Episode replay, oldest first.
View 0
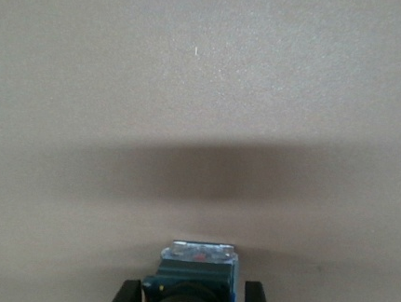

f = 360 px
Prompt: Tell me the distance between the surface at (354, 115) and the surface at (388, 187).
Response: ~4.0 centimeters

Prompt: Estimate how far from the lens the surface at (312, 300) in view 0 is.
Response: ~18.1 centimeters

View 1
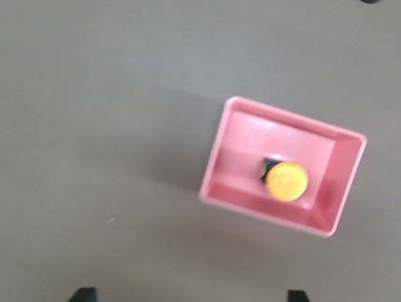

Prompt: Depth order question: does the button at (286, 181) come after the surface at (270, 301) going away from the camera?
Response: no

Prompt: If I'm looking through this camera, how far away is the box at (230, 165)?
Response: ~43.3 centimeters

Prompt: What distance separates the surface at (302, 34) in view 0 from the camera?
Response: ~16.9 centimeters

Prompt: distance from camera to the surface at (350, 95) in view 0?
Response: ~16.9 centimeters

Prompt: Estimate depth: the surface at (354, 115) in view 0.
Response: ~17.0 centimeters

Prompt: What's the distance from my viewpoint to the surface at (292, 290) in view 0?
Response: ~18.2 centimeters

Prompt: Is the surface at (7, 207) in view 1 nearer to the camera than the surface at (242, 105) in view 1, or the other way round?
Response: the surface at (242, 105) in view 1

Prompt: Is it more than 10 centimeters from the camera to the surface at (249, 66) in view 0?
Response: yes

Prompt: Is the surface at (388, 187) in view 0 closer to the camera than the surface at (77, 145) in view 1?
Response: yes

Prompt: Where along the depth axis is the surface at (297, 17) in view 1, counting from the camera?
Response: ~41.2 centimeters

